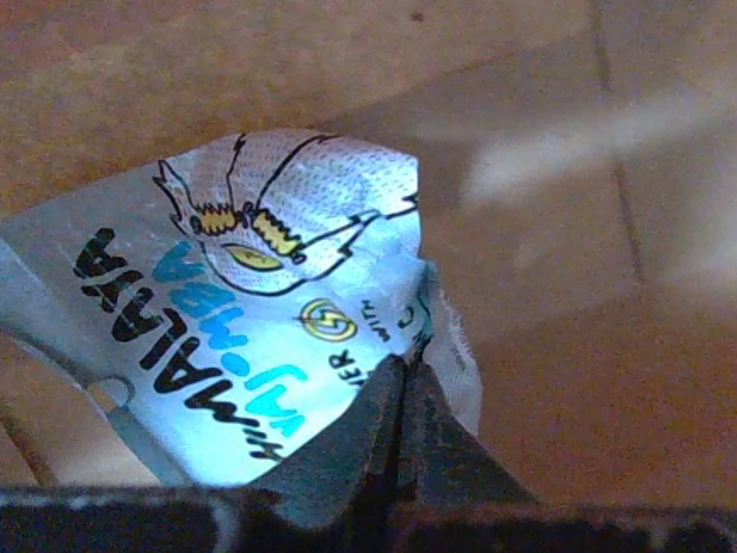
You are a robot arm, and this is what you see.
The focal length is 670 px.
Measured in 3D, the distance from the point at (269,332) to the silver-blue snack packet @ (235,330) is 0.8 centimetres.
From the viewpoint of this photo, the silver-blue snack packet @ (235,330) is 15.3 centimetres away.
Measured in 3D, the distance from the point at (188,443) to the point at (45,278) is 4.9 centimetres.
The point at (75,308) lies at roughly 15.6 centimetres from the camera.
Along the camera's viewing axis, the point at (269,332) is 15.1 centimetres out.
